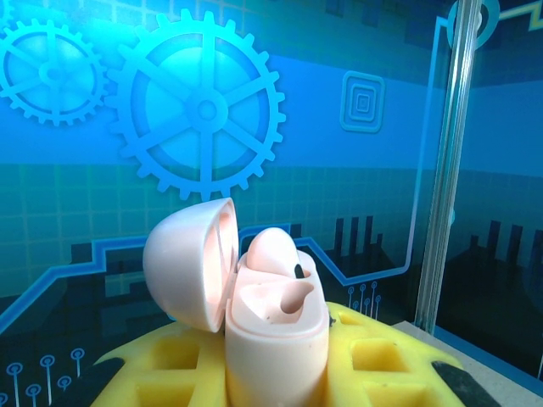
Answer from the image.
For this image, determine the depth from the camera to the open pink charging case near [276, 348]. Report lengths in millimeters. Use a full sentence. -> The open pink charging case near [276, 348] sits 62 millimeters from the camera.
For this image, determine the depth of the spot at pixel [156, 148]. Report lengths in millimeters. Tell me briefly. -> The spot at pixel [156, 148] sits 491 millimeters from the camera.
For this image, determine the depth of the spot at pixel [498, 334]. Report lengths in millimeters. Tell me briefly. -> The spot at pixel [498, 334] sits 740 millimeters from the camera.
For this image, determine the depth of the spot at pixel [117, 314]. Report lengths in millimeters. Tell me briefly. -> The spot at pixel [117, 314] sits 500 millimeters from the camera.
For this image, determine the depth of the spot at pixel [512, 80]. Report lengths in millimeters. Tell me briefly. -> The spot at pixel [512, 80] sits 689 millimeters from the camera.
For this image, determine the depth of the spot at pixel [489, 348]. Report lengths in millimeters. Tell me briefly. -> The spot at pixel [489, 348] sits 758 millimeters from the camera.
